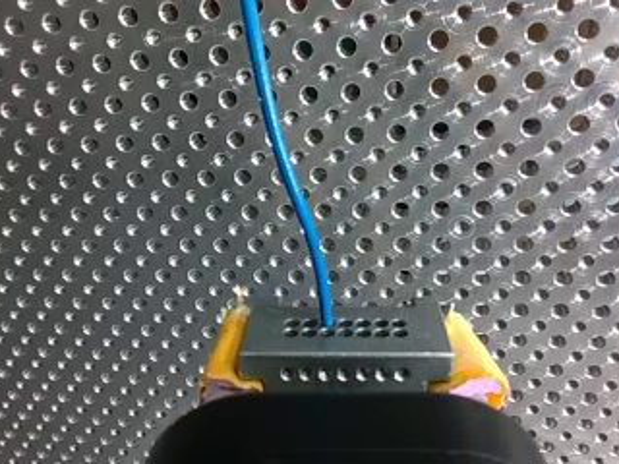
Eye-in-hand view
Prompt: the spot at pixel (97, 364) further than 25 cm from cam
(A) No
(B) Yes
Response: B

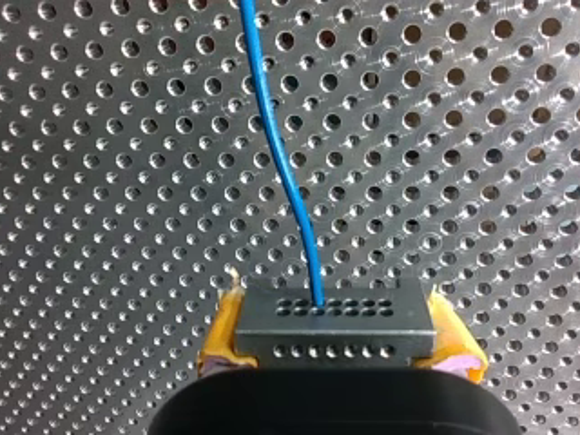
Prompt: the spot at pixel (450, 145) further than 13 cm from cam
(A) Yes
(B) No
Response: A

